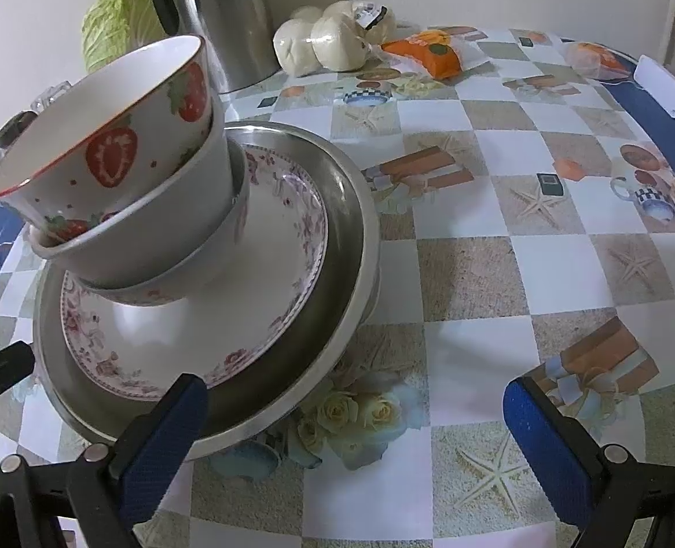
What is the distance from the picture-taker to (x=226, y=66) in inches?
15.45

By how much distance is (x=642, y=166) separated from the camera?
0.236 m

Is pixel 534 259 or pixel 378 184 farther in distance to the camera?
pixel 378 184

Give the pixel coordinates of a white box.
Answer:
(665, 88)

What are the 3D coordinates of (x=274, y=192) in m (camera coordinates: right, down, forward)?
(-0.042, -0.053, 0.229)

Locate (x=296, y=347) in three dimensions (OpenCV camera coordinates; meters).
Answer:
(-0.018, 0.032, 0.152)

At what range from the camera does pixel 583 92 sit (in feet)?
1.032

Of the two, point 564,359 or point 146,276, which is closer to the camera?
point 146,276

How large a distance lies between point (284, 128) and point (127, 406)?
201mm

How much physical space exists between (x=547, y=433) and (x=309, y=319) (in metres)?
0.109

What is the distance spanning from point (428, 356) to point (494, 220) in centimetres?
11.2

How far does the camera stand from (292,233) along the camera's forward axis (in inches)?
8.37

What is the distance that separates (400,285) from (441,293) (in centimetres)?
2.6

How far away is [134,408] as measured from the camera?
0.140 metres

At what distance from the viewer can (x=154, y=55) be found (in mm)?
141

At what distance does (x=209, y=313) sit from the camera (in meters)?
0.197

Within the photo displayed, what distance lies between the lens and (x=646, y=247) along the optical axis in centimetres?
19.7

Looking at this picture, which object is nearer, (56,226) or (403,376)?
(56,226)
